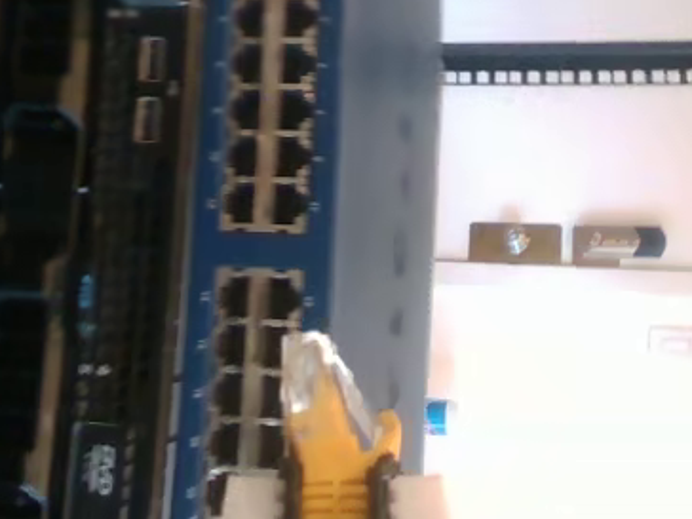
The port rows at (x=261, y=352) sits 0.338 m from the camera.
Measured point to point, the surface at (x=94, y=348) and the port rows at (x=261, y=352) are 0.048 m apart.
The surface at (x=94, y=348) lies at roughly 0.335 m from the camera.
Going straight from the surface at (x=240, y=221) to the surface at (x=23, y=354) covers 0.073 m.
